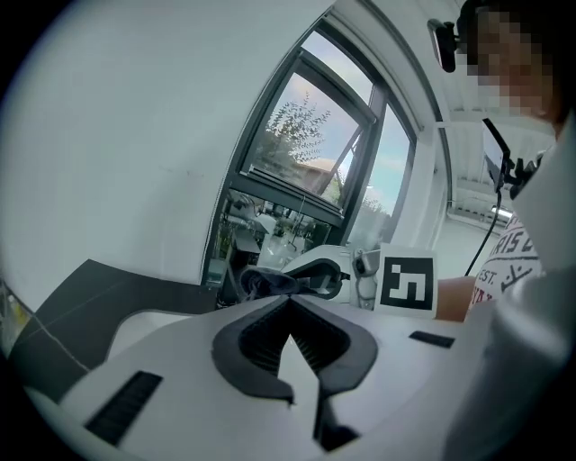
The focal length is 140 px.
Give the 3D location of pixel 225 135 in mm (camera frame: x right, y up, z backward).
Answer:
(-149, 224, -267)

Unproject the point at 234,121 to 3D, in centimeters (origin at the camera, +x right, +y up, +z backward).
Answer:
(-13.0, 26.2, -26.3)

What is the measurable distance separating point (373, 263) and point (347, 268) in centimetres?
3.9

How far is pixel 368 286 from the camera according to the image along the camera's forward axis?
13.6 centimetres

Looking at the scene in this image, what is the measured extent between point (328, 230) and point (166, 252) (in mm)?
972

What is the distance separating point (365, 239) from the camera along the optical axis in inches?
49.87

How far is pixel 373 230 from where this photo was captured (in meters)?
1.291

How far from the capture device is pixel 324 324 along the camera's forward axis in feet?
0.215

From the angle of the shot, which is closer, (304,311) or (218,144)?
(304,311)

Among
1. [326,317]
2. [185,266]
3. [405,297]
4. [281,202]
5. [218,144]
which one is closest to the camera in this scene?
[326,317]

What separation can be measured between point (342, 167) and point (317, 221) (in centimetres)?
41.1

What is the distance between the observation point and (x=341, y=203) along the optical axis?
35.40 inches

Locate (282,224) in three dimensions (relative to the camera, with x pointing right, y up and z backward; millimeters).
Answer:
(-40, 32, -843)

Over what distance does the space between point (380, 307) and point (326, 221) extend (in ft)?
2.533

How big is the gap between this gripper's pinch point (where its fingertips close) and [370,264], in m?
0.088

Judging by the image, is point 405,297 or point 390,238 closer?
point 405,297

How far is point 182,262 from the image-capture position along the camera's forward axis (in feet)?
0.987

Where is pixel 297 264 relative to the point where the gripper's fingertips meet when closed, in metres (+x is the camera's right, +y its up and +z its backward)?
(0.005, 0.003, -0.086)

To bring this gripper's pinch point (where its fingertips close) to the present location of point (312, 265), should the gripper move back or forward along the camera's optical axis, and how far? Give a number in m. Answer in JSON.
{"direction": "forward", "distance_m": 0.081}

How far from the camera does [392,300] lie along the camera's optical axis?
0.105m

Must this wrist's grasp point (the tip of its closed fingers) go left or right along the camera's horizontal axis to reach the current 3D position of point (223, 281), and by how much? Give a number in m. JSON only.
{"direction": "left", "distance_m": 0.156}

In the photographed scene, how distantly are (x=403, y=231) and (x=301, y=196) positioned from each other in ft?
4.279

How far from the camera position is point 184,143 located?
0.232 meters

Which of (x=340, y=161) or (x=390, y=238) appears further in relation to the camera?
(x=390, y=238)

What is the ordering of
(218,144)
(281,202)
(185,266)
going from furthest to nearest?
(281,202) → (185,266) → (218,144)

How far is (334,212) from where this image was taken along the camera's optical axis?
2.810ft

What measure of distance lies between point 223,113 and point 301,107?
60.5 cm
